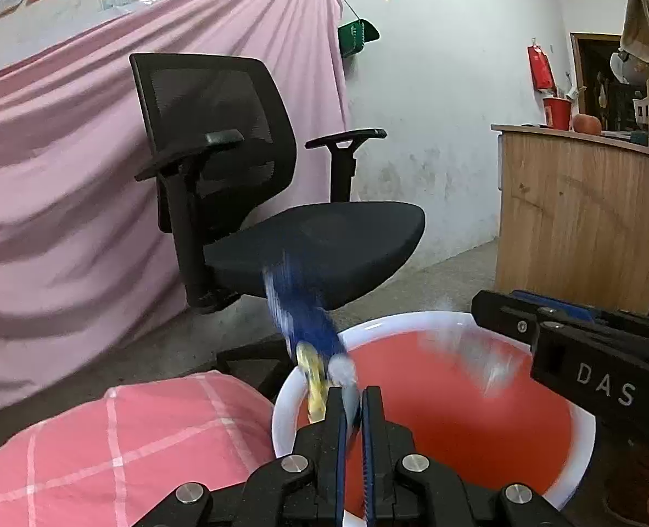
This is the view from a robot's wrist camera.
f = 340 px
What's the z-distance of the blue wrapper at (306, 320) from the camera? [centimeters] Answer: The camera is 14.3 cm from the blue wrapper at (306, 320).
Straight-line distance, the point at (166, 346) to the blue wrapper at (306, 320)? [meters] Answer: Looks like 1.074 m.
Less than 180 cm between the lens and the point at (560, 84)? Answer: no
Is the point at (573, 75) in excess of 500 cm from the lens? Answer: no
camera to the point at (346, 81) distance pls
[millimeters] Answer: That's 1180 mm.
